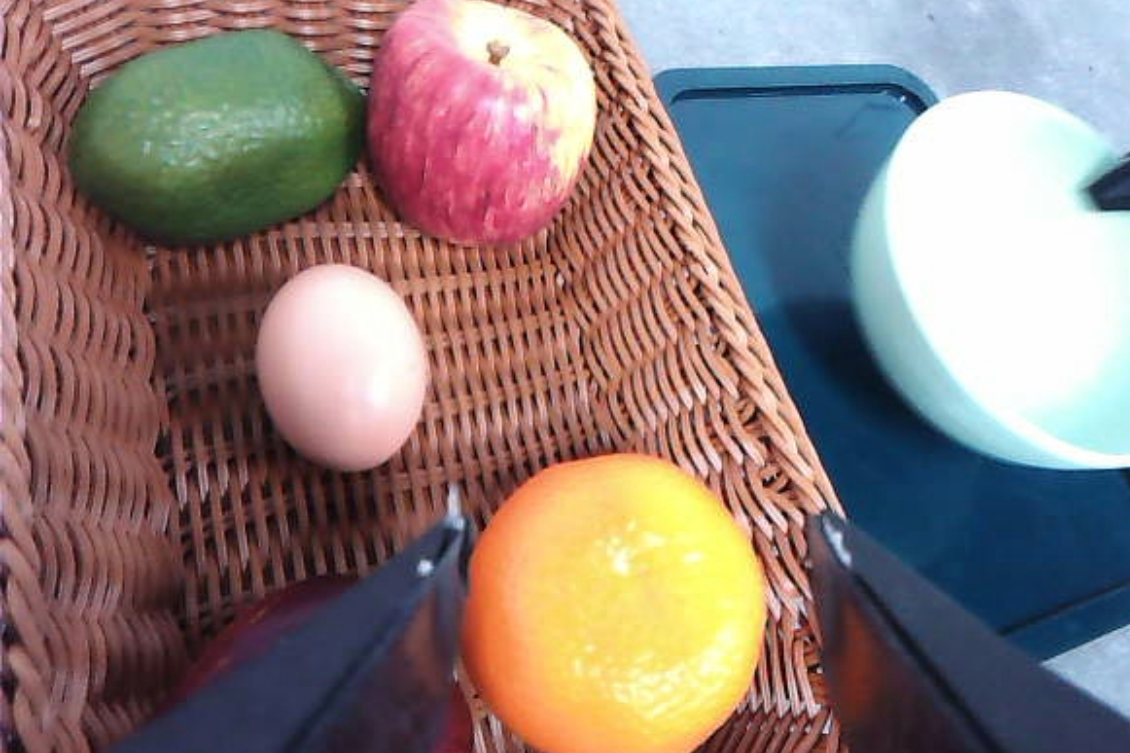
**Would sliding the red apple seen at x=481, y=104 leftward in the image start closing the horizontal gap to the green fruit seen at x=222, y=135?**
Yes.

**To carry the dark red apple-like fruit seen at x=282, y=611 over to the red apple, should the arm head toward the left side of the frame?**
No.

**If you covered the left half of this photo with your hand, would most of the green fruit seen at x=222, y=135 still be visible?**
No.

**Where, left or right, would the egg seen at x=339, y=353 be in a top-bottom flipped copy of the picture?**
Left.

**Does nudging the orange seen at x=615, y=619 on its right side, as the camera sees it, move it closer or farther, relative to the dark red apple-like fruit seen at x=282, y=611?**
Closer.

